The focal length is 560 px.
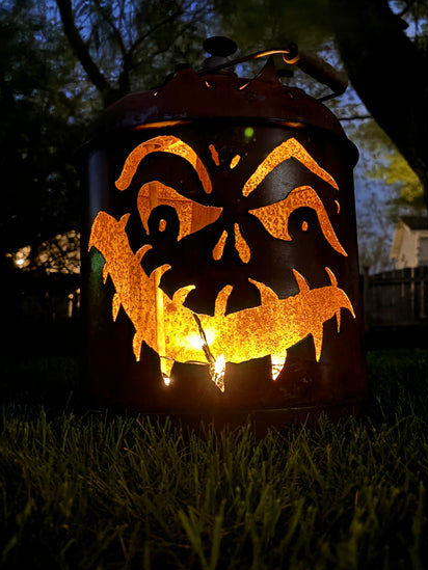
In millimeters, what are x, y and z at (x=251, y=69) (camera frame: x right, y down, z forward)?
(657, -3748, 9440)

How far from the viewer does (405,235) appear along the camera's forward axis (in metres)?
36.8

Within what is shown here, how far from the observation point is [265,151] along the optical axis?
201 centimetres

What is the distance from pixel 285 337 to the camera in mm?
1999

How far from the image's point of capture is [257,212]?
6.55 feet

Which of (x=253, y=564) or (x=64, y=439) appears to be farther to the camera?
(x=64, y=439)

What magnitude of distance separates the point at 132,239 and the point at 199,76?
0.71 meters

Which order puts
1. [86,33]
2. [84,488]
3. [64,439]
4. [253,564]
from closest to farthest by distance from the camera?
[253,564] → [84,488] → [64,439] → [86,33]

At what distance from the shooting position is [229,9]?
7.68 m

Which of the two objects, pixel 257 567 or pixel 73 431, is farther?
pixel 73 431

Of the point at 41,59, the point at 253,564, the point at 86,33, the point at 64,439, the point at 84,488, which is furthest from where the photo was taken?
the point at 86,33

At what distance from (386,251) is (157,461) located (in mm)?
59489

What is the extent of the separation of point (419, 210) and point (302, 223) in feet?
95.7

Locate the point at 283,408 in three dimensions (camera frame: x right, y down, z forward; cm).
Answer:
(25, 44, 200)

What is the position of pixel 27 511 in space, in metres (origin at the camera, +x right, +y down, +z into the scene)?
(-0.40, 0.49, 1.26)

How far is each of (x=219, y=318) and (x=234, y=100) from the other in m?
0.80

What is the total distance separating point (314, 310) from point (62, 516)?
3.60 feet

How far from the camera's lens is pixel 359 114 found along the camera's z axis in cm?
1295

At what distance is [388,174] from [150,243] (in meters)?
19.8

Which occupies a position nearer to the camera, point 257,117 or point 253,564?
point 253,564

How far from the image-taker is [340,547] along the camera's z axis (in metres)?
1.08

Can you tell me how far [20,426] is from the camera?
216 cm

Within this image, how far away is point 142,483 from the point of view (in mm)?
1582
